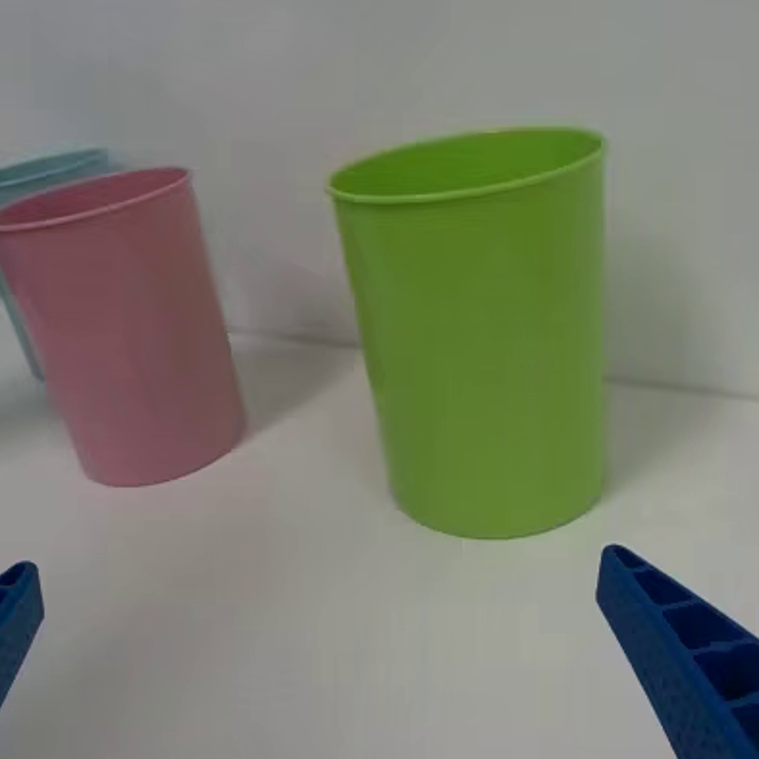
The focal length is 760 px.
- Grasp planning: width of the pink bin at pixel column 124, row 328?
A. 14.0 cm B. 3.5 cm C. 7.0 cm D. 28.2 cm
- A
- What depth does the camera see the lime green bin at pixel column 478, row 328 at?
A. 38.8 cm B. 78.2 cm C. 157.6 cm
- A
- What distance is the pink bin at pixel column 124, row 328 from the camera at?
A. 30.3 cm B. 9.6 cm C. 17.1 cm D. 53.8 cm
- D
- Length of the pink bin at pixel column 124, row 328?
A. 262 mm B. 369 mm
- A
